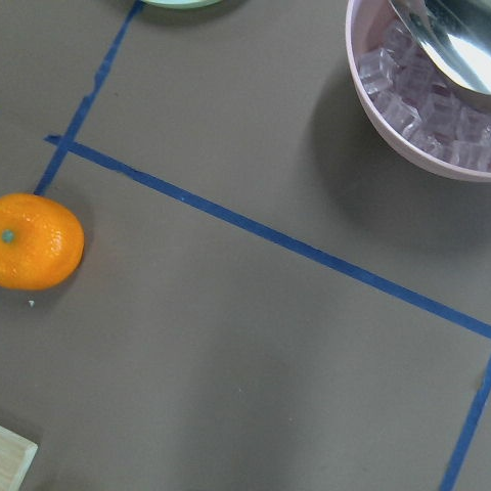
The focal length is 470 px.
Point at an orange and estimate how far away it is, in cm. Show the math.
Pixel: (34, 235)
Edge pixels: (34, 195), (34, 288)
Size in pixels = 288 − 195 = 93 px
True size ≈ 7.1 cm
Depth = focal length × true size ÷ size in pixels = 470 × 7.1 ÷ 93 = 35.9 cm
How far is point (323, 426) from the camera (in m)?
0.376
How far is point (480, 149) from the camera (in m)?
0.345
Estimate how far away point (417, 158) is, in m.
0.324
